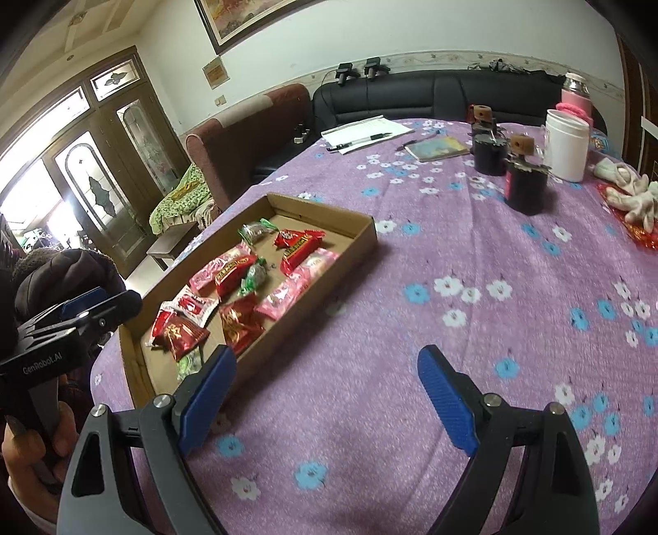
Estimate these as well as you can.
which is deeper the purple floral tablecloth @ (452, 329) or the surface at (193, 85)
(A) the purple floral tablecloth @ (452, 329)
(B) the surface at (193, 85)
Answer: (B) the surface at (193, 85)
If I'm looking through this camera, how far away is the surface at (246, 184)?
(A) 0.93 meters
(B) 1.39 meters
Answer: (B) 1.39 meters
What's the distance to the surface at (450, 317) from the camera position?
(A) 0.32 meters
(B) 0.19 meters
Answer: (B) 0.19 meters
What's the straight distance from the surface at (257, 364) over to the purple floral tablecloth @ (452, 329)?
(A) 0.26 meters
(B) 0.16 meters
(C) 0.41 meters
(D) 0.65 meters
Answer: (B) 0.16 meters
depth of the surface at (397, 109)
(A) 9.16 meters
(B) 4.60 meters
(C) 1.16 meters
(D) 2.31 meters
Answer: (C) 1.16 meters
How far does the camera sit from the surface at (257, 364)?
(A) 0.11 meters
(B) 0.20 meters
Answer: (B) 0.20 meters
